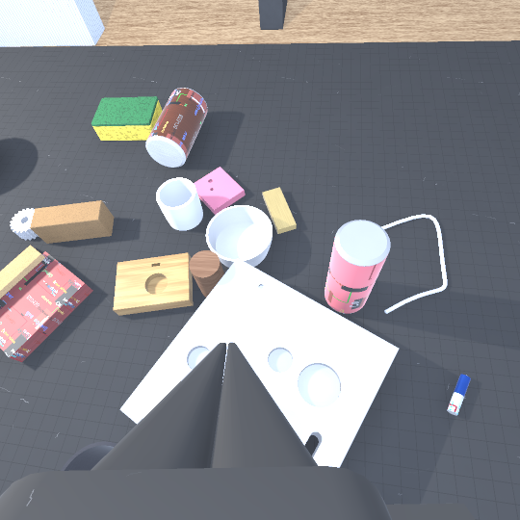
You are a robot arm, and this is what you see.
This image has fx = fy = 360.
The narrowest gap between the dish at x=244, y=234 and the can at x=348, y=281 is 3.4 inches.
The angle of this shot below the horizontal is 61°.
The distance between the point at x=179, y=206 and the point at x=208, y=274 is 4.9 inches.
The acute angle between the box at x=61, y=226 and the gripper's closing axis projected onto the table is 4°.
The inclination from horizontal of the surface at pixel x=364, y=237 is 0°.
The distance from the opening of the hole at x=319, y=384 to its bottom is 0.3 inches.
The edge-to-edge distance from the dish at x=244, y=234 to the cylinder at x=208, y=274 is 0.3 inches.
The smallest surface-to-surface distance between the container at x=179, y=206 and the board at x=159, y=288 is 2.0 inches.
